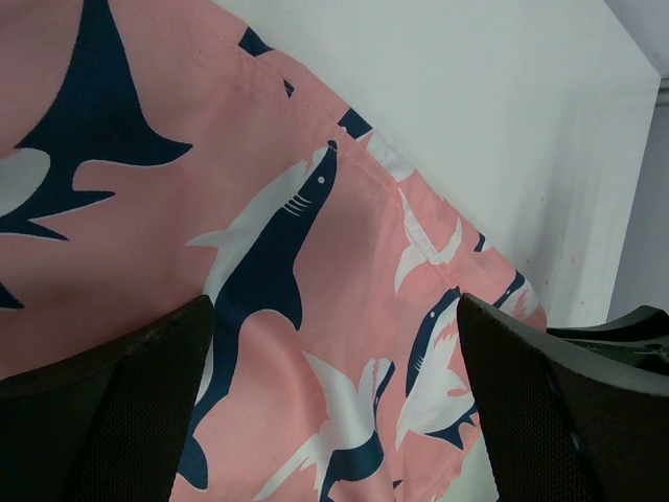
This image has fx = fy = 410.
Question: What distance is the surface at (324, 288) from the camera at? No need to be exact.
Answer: 0.18 m or so.

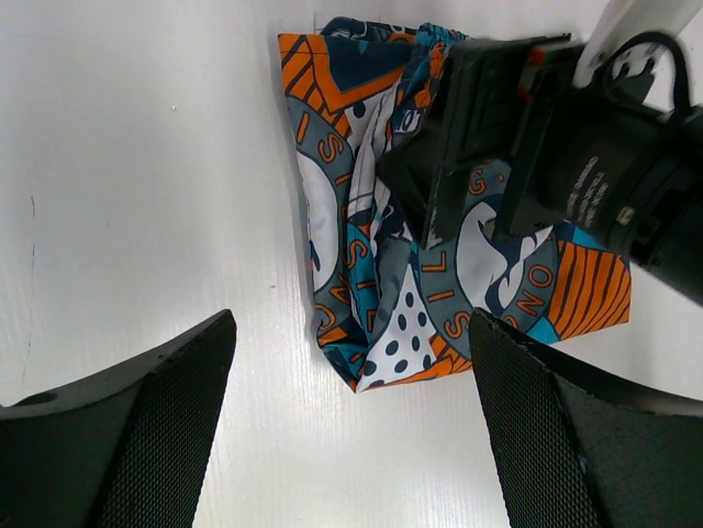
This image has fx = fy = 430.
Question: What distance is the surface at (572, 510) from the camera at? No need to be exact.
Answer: 0.08 m or so.

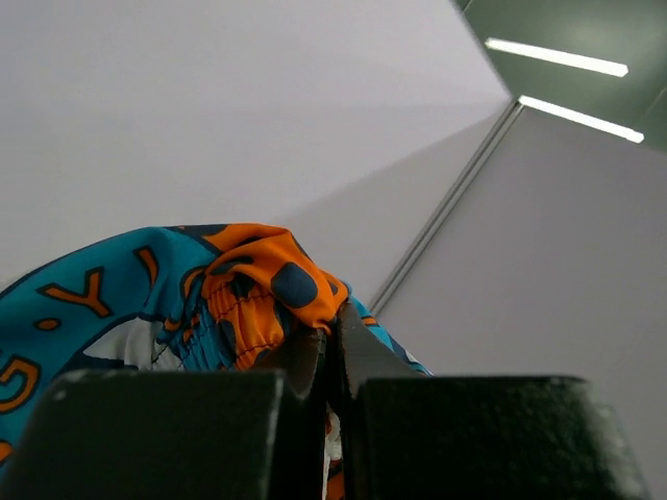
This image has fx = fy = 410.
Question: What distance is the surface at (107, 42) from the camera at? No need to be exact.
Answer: 0.48 m or so.

